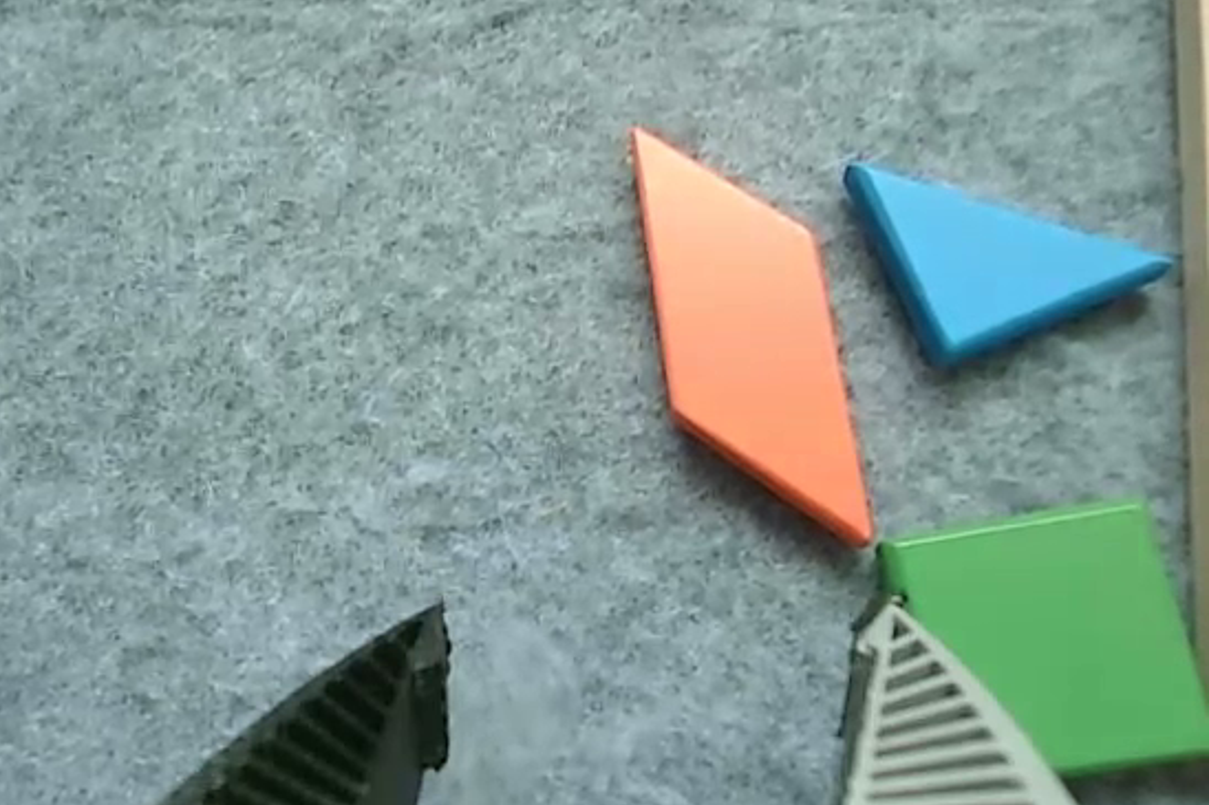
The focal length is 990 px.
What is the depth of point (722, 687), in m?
0.15
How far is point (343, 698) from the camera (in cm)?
11.1
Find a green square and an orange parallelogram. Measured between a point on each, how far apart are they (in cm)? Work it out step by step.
Green square: pixel (1055, 634), depth ≈ 13.2 cm
Orange parallelogram: pixel (751, 336), depth ≈ 14.8 cm
Difference across the image ≈ 5.5 cm
Depth difference = 14.8 − 13.2 = 1.6 cm
Distance = √(difference across the image² + depth difference²) = √(5.5² + 1.6²) = 5.7 cm
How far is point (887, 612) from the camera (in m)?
0.12
